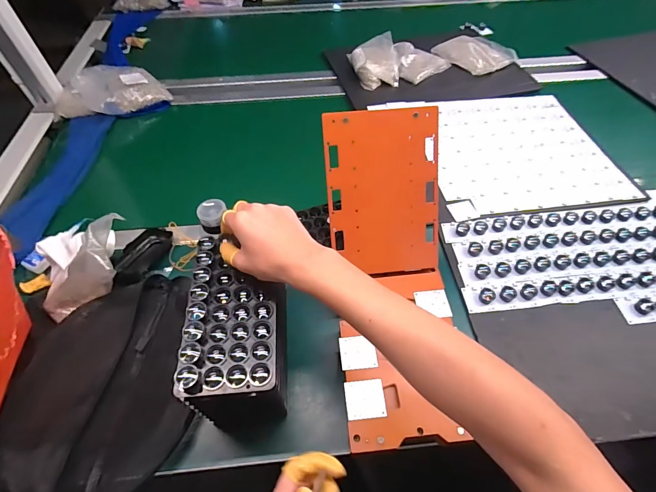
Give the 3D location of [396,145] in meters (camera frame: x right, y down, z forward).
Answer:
(0.095, -0.139, 0.490)

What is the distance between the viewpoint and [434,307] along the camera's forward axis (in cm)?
51.5

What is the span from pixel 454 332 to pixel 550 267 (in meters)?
0.372

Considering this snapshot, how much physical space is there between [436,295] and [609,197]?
426 millimetres

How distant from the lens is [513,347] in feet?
1.690

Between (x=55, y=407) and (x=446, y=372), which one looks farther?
(x=55, y=407)

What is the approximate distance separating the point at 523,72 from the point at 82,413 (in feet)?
3.805

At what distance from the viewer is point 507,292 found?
21.59 inches

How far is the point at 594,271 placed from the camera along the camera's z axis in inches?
22.54

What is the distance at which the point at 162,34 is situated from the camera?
1111mm

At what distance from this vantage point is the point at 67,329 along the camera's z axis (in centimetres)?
48.0

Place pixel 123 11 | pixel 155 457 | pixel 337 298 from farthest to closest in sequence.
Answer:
1. pixel 123 11
2. pixel 155 457
3. pixel 337 298

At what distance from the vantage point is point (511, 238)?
60.5 centimetres

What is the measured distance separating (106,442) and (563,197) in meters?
0.827

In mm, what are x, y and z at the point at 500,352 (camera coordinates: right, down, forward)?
(245, 151, 504)

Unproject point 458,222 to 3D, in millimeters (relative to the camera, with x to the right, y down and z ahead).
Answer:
(234, -43, 637)

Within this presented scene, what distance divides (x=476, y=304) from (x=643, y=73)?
878 millimetres

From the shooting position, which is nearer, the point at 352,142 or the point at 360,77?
the point at 352,142

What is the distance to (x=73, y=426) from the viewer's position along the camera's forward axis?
432 millimetres

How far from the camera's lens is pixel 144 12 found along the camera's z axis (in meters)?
1.178

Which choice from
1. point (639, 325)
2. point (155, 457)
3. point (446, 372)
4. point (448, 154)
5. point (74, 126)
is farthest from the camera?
point (74, 126)

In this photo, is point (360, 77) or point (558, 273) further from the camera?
point (360, 77)

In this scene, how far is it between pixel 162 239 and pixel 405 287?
0.422m
